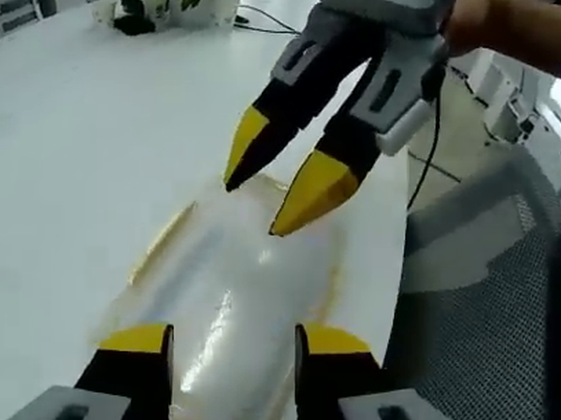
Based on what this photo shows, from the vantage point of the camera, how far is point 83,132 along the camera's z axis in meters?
0.297

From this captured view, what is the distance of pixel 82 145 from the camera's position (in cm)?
28.3

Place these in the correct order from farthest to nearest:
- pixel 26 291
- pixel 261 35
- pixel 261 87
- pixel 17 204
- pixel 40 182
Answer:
pixel 261 35, pixel 261 87, pixel 40 182, pixel 17 204, pixel 26 291

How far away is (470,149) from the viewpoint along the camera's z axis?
2.409 metres

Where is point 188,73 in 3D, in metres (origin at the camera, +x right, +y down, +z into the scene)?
(-0.152, -0.232, 0.438)

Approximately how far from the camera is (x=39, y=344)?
0.485 feet

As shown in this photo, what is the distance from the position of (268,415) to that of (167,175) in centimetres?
24.5

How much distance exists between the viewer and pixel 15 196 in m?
0.215

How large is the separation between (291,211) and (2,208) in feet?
0.983

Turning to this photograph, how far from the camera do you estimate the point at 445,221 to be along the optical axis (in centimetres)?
29.5

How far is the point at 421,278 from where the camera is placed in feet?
1.031

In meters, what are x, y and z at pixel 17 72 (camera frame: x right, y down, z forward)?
(-0.531, -0.281, 0.362)

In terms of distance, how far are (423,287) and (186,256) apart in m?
0.266

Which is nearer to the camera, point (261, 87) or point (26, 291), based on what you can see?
point (26, 291)

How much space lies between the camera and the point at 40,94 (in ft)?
1.083

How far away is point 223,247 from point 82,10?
1.062 m

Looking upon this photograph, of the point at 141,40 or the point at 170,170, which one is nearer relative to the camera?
the point at 170,170

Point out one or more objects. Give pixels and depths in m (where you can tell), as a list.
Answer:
- grey mesh chair [488,305]
- clear plastic container [229,311]
- white table [6,236]: 0.187 m
